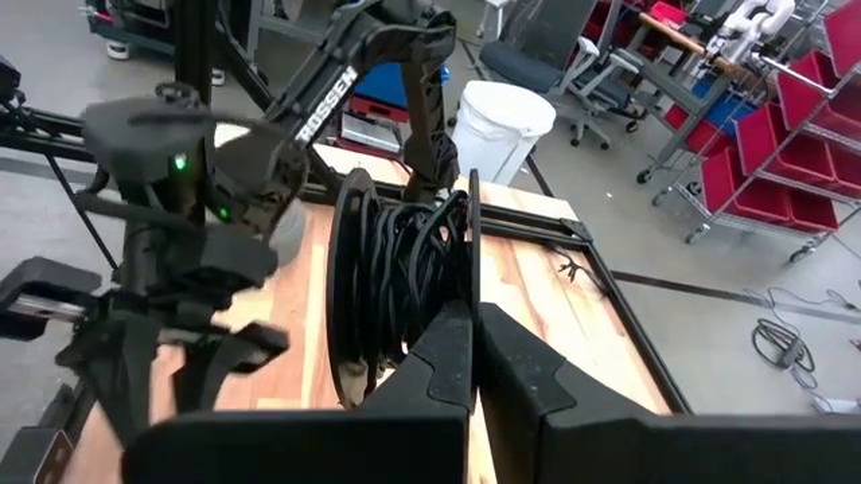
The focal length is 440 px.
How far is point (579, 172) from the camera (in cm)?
324.6
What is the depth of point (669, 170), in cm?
369.8
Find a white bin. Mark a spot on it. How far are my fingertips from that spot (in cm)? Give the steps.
Where the fingertips would meet: pixel (474, 318), depth ≈ 10.9 cm
White bin: pixel (506, 116), depth ≈ 182.1 cm
Forward = object depth - fingertip depth = 182.1 - 10.9 = 171.2 cm
Right of the fingertips ≈ 29.9 cm
Down from the fingertips ≈ -55.6 cm
Straight-line distance = √(forward² + right² + down²) = √(171.2² + 29.9² + (-55.6)²) = 182.5 cm
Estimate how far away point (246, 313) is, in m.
0.523
